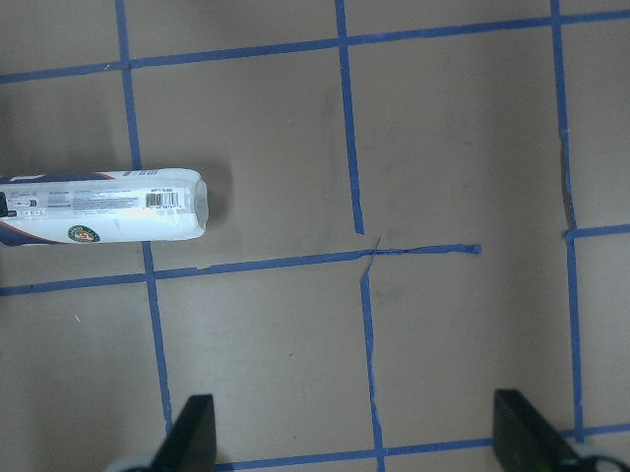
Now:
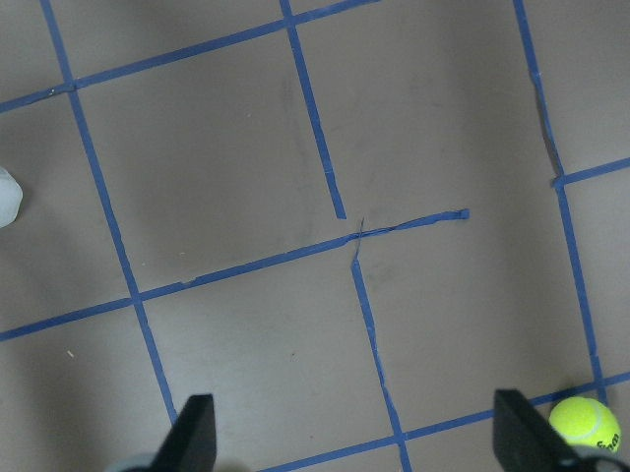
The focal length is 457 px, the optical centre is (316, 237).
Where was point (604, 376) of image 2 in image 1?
[584, 426]
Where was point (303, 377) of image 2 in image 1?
[297, 378]
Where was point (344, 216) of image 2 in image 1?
[362, 232]
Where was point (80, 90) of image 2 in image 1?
[134, 70]
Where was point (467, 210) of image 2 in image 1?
[479, 246]
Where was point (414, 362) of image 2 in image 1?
[405, 382]
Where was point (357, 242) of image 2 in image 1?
[370, 258]
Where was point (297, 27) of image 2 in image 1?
[349, 47]
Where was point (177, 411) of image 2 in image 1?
[171, 393]
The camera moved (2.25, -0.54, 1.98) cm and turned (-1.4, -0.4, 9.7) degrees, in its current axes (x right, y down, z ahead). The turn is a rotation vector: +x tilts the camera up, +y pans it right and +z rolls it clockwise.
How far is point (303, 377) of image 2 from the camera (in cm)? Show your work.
In image 1: (297, 378)
Lens distortion: small
Without the rotation = (297, 378) rotated by (1.4, 0.4, -9.7) degrees = (323, 367)
Parallax in x = 323 - 303 = 20 px
Pixels from centre = 323 - 316 = 7 px
Depth = (focal length * move right - pixels from centre * move ahead) / parallax = (457 * 2.25 - 7 * 1.98) / 20 = (1028.25 - 13.86) / 20 = 1014.39 / 20 = 50.7 cm
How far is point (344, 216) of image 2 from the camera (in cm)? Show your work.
In image 1: (362, 232)
Lens distortion: small
Without the rotation = (362, 232) rotated by (1.4, 0.4, -9.7) degrees = (363, 213)
Parallax in x = 363 - 344 = 19 px
Pixels from centre = 363 - 316 = 47 px
Depth = (focal length * move right - pixels from centre * move ahead) / parallax = (457 * 2.25 - 47 * 1.98) / 19 = (1028.25 - 93.06) / 19 = 935.19 / 19 = 49.2 cm
